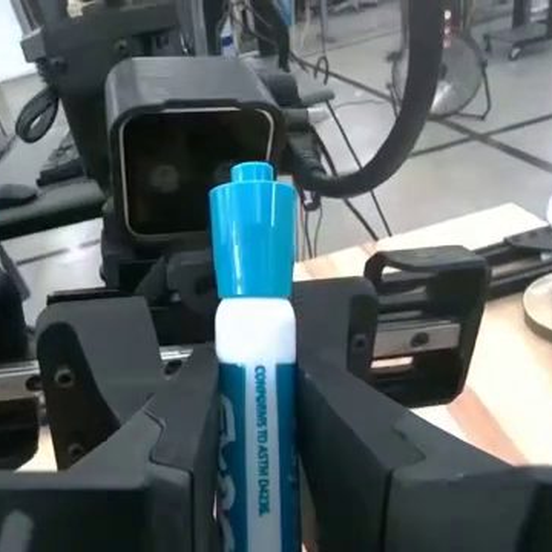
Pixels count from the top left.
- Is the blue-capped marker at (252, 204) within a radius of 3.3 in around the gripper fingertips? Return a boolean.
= true
